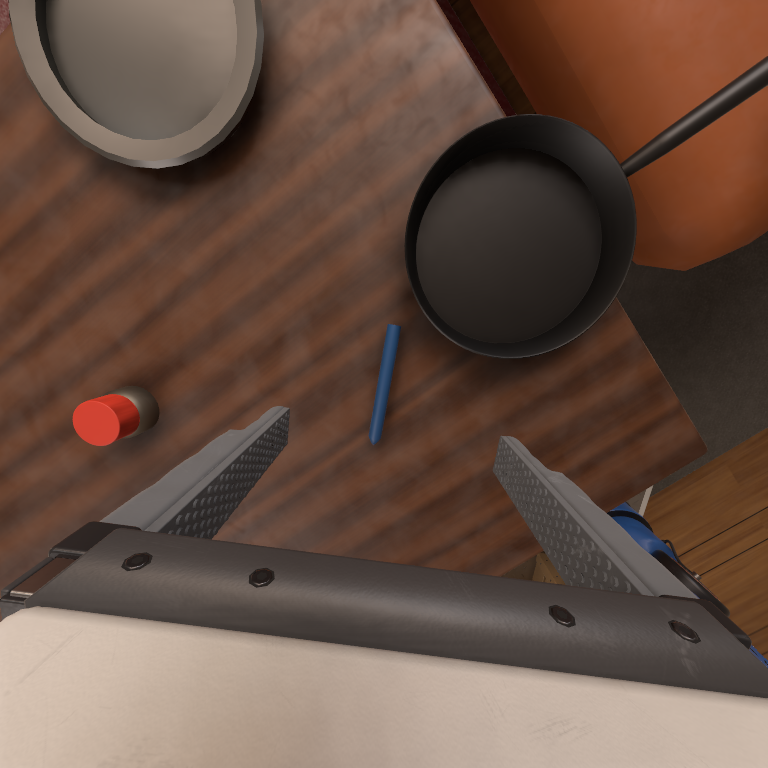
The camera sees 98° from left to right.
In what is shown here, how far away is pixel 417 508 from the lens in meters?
0.44

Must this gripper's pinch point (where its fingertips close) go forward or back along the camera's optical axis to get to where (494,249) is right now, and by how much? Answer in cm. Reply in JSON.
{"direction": "forward", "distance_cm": 16.0}

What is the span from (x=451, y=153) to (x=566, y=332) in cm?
21.8

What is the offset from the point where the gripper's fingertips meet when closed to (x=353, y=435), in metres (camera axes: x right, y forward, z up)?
(-0.044, 0.214, -0.031)

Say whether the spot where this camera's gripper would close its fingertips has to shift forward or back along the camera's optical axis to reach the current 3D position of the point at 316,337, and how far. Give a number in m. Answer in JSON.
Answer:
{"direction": "forward", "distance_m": 0.189}

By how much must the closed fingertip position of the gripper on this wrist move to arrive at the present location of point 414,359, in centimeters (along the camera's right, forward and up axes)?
(3.1, 19.2, 6.4)

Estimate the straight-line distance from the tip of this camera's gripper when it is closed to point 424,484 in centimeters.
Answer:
25.0

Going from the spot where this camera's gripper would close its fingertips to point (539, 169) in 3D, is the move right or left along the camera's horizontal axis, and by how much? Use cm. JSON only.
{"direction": "right", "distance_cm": 15.8}

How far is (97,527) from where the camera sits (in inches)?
3.28

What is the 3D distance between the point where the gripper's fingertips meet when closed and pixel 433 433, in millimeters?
220

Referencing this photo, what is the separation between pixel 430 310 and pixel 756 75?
33.0 cm

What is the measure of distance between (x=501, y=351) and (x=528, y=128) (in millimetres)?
217

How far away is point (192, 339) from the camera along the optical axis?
0.40m

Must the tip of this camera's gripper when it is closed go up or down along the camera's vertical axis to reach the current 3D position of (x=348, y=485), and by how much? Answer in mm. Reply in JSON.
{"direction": "down", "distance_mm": 98}

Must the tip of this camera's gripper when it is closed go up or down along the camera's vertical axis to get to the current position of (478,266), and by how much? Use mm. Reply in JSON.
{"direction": "up", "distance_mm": 165}

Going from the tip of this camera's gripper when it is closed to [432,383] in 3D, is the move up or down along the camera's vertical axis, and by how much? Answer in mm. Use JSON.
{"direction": "up", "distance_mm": 35}

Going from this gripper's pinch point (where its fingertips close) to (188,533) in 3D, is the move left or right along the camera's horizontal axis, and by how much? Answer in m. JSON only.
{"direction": "left", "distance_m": 0.065}

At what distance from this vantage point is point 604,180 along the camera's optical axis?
0.33 metres

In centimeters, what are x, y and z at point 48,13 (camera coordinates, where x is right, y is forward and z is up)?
(-32.2, 31.8, 35.5)

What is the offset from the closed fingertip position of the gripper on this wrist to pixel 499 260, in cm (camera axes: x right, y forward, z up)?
(12.3, 16.2, 17.1)
